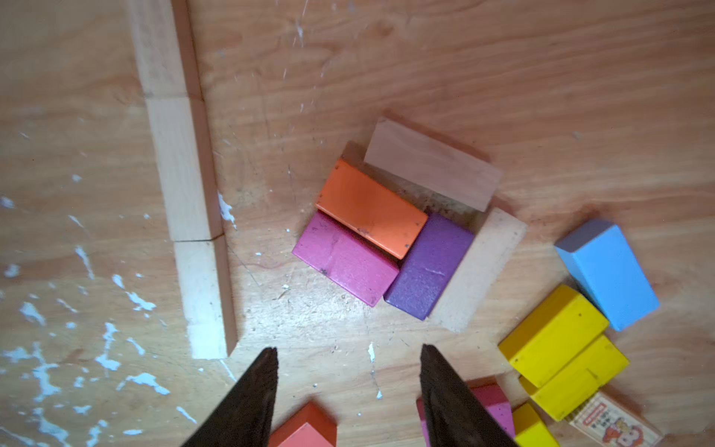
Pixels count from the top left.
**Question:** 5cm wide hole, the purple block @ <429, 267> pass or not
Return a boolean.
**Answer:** true

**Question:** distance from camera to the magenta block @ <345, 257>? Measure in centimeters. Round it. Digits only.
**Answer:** 15

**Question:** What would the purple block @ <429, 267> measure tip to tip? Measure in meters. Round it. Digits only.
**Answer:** 0.06

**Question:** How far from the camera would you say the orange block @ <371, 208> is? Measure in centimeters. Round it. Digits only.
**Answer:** 15

